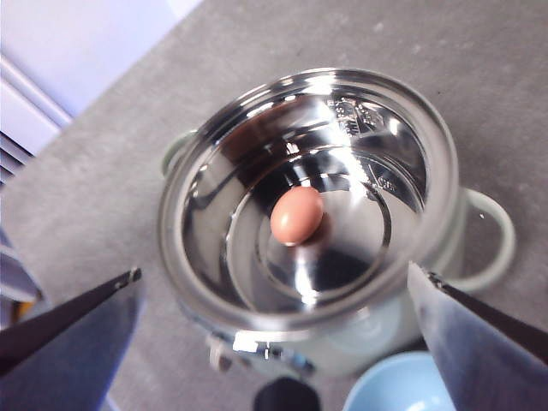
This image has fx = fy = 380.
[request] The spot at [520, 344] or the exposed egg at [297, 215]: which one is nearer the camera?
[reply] That would be the spot at [520, 344].
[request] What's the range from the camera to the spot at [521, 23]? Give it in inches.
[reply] 18.7 inches from the camera.
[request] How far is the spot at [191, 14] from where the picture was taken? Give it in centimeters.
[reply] The depth is 78.5 centimeters.
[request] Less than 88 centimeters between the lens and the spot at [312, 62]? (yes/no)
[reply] Yes
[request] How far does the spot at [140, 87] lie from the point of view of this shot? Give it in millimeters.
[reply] I'd say 701 millimeters.
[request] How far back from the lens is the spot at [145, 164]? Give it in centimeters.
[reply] The depth is 58.2 centimeters.
